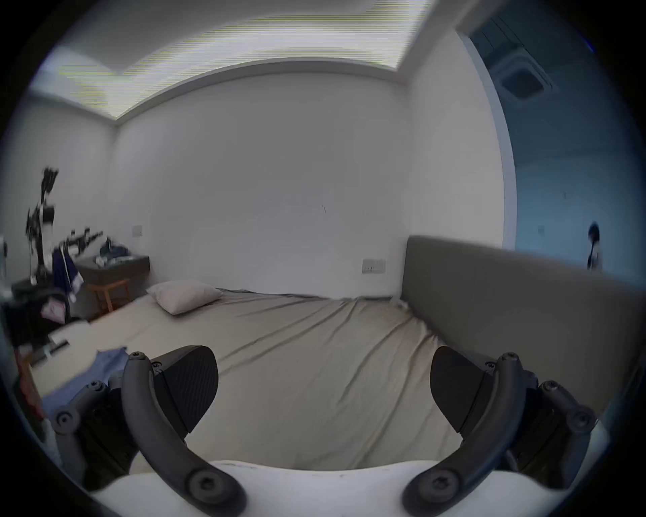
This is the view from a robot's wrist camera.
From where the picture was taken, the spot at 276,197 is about 4ft away.
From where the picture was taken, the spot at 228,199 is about 4ft away.
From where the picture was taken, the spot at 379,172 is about 4ft away.
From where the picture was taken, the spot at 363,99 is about 4ft away.
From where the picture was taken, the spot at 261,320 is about 3ft away.
